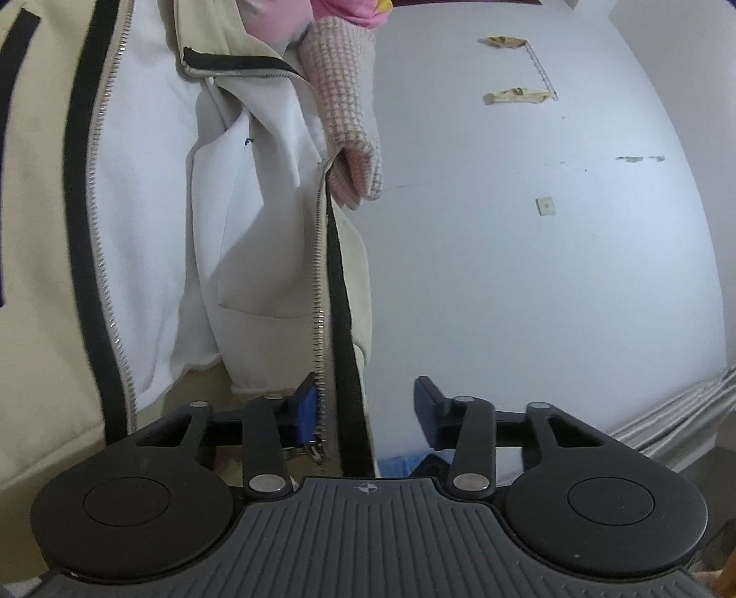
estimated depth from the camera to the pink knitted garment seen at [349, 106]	0.411 metres
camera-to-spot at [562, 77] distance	1.321 metres
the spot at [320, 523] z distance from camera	0.052 metres
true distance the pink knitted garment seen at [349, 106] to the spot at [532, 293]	1.159 metres
